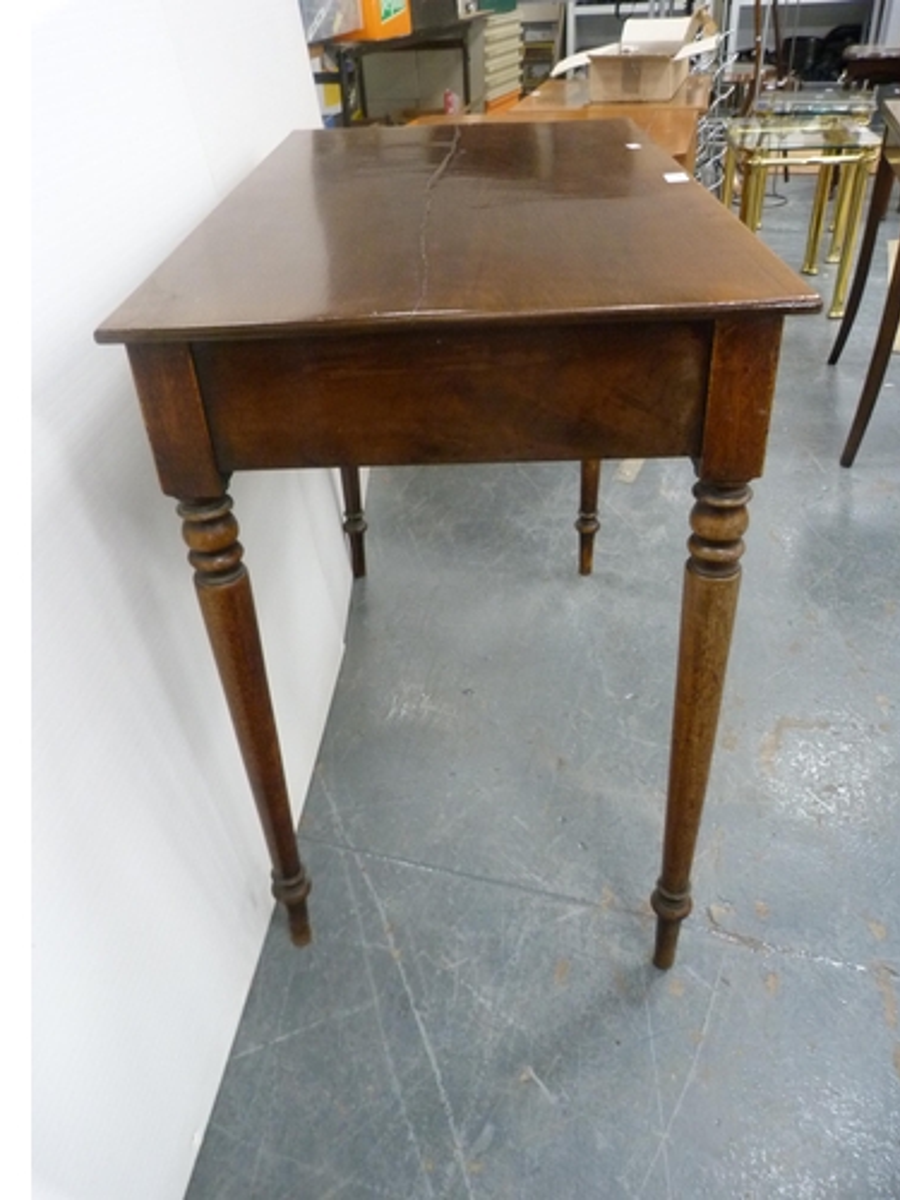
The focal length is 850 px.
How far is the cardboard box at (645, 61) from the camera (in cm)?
199.9
